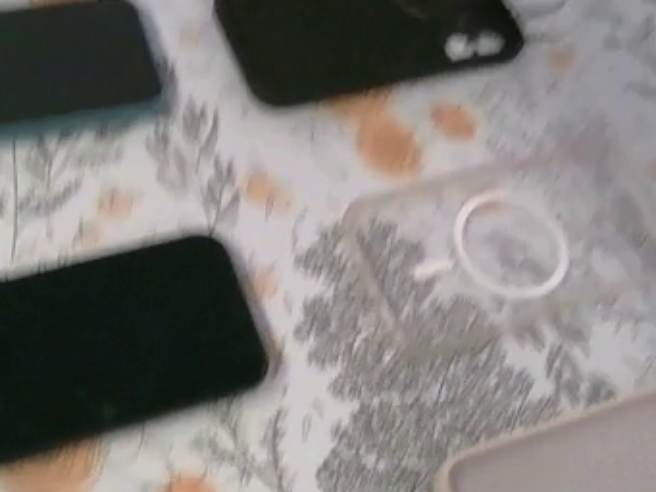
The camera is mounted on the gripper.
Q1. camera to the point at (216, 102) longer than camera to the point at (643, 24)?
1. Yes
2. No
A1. 2.

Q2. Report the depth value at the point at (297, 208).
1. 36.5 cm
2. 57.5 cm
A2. 1.

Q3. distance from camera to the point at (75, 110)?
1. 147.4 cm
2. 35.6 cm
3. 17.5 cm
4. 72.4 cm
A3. 2.

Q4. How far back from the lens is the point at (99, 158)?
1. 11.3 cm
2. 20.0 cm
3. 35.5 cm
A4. 3.

